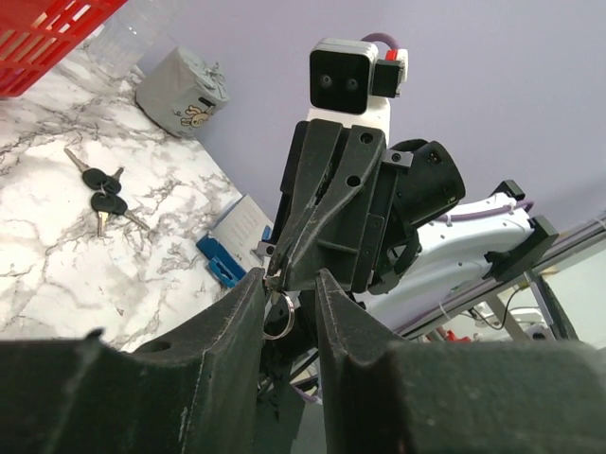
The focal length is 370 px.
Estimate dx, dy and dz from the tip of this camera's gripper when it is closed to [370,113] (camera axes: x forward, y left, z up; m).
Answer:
(0.104, -0.051, 0.100)

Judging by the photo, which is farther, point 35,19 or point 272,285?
point 35,19

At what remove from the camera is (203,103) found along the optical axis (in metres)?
0.63

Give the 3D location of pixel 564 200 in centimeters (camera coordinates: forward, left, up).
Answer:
(68.3, -48.3, 5.7)

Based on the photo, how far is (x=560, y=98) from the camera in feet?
2.05

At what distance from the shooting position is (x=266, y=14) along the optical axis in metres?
0.67

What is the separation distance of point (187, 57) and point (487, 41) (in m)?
0.50

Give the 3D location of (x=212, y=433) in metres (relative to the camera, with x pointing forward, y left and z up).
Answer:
(0.069, 0.018, -0.038)

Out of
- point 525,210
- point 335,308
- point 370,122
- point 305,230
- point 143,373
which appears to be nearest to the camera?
point 143,373

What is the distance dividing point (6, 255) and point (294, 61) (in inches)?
21.92

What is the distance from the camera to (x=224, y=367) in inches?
3.03

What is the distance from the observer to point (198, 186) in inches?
25.11

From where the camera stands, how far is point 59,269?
1.151 ft

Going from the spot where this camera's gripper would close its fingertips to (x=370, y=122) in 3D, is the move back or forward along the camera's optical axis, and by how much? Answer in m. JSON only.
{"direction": "forward", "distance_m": 0.102}

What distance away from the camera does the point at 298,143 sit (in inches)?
9.68

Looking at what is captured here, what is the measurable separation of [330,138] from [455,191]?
0.14 m

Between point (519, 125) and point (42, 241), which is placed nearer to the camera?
point (42, 241)

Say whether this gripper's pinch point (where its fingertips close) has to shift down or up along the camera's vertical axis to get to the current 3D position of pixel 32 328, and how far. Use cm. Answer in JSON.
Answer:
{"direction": "down", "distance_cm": 6.2}

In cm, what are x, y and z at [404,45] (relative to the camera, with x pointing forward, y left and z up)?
(64.3, -17.3, 32.5)

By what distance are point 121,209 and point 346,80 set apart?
1.102 feet

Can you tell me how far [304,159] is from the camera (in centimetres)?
22.3

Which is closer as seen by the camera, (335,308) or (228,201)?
(335,308)

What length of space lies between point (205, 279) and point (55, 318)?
21.1 cm

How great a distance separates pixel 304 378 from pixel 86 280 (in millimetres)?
365

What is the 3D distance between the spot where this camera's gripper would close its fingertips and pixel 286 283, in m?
0.01

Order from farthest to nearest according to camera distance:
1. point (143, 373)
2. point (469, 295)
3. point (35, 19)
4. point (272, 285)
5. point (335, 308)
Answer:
point (469, 295)
point (35, 19)
point (272, 285)
point (335, 308)
point (143, 373)

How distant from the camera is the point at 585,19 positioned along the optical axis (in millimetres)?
580
